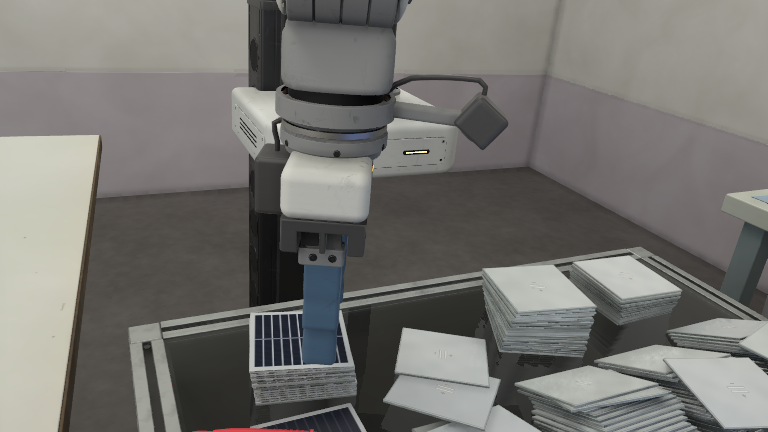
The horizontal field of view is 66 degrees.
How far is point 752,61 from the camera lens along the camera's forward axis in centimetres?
230.8

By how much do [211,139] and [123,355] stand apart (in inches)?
50.86

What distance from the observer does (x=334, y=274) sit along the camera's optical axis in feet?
1.124

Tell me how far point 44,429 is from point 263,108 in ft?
2.219

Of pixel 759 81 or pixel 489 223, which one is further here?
pixel 489 223

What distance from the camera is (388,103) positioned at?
13.14 inches

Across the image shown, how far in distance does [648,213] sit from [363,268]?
1460 mm

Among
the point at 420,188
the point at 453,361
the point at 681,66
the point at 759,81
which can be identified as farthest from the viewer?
the point at 420,188

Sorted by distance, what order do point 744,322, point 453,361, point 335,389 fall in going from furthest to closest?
point 744,322
point 453,361
point 335,389

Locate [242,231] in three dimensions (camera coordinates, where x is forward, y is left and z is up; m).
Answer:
(2.439, 0.579, -0.063)

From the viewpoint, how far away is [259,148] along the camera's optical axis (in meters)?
0.945

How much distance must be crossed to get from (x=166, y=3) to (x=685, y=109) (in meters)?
2.241

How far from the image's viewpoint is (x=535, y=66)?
3320mm

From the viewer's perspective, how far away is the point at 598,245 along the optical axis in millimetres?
2620

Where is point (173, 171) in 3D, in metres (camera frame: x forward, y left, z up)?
(2.705, 0.956, 0.202)

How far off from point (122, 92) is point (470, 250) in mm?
1591

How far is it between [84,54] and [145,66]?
9.01 inches

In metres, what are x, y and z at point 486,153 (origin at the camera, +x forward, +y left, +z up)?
(3.409, -0.587, 0.358)

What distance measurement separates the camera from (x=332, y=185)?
31.0 centimetres

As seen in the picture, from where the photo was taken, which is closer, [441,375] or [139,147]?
[441,375]

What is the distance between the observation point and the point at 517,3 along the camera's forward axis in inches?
122.50

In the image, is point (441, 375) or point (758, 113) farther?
point (758, 113)

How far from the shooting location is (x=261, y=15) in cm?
105.8
